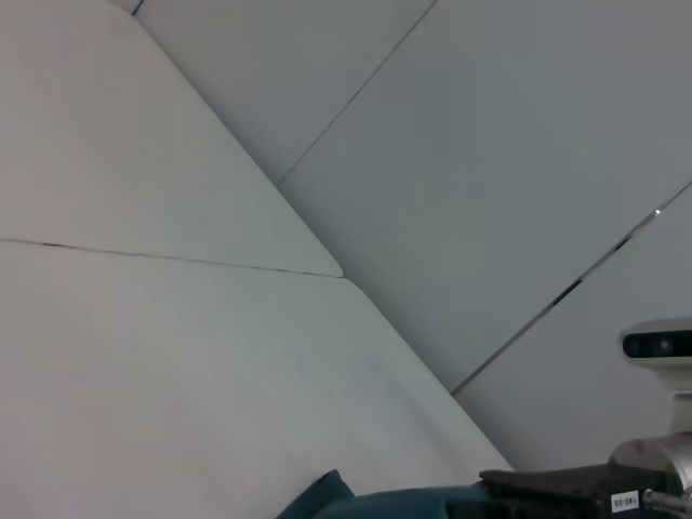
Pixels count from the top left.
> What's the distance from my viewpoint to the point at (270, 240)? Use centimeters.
76.8
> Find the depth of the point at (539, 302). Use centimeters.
79.7
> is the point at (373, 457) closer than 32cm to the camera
no
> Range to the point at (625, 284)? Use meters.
0.753
